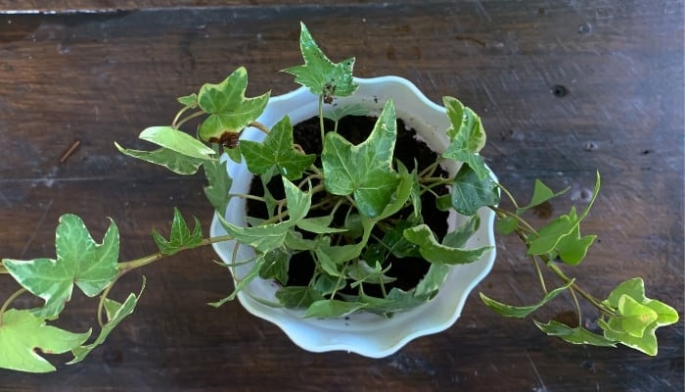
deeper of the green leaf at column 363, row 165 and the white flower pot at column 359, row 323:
the white flower pot
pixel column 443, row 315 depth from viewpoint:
59.4cm
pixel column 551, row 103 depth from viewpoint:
69.4cm
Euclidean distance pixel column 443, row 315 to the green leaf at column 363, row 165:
14.1cm
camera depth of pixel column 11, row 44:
70.0cm
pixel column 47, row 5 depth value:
70.2cm
